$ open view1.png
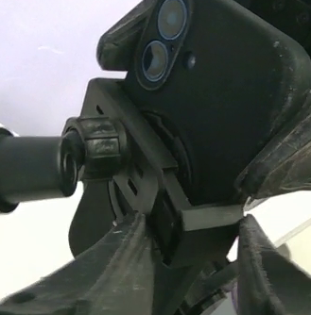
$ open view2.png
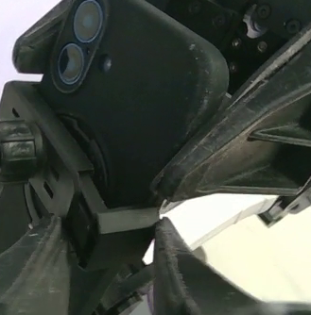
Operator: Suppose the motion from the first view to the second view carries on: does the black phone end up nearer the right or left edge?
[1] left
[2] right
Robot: 1
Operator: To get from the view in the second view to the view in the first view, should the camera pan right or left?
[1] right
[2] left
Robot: 2
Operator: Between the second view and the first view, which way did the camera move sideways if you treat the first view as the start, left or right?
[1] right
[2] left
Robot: 1
